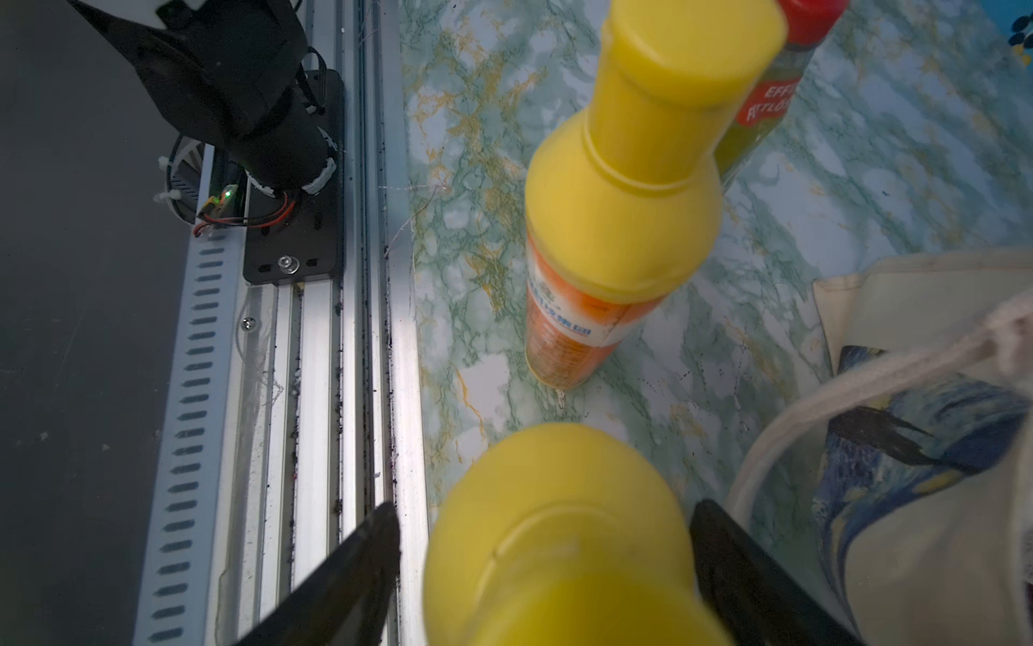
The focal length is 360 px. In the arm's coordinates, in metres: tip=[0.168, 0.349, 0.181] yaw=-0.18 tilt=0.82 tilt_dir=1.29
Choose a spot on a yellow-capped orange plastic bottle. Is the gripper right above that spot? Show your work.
Yellow-capped orange plastic bottle: at (622, 194)
Where the gripper would land: (511, 482)
Gap right in the image ≈ 0.013 m
Gap up in the image ≈ 0.065 m
Image right, in the arm's axes = (cos(yaw), sin(yaw)) = (cos(-0.18), sin(-0.18)) = (0.984, -0.179)
Image up, in the arm's axes = (-sin(yaw), cos(yaw)) = (0.179, 0.984)
Move = gap right · image right + gap up · image up = 0.013 · (0.984, -0.179) + 0.065 · (0.179, 0.984) = (0.024, 0.062) m
Target = tip + move = (0.168, 0.349) + (0.024, 0.062) = (0.192, 0.411) m
Length of the move = √(0.024² + 0.062²) = 0.066 m
Lined up (within 0.02 m)? 0.066 ≥ 0.02, so no
